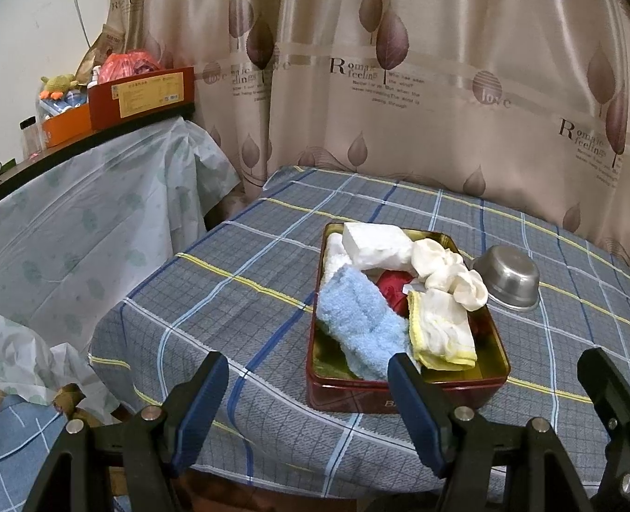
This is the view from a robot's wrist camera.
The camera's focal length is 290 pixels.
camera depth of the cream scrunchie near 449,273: 251 mm
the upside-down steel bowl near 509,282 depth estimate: 325 mm
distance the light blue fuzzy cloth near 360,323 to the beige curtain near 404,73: 528 mm
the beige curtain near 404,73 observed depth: 484 mm
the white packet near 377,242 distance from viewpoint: 294 mm
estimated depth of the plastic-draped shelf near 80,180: 509 mm
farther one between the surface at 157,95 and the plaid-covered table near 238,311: the surface at 157,95
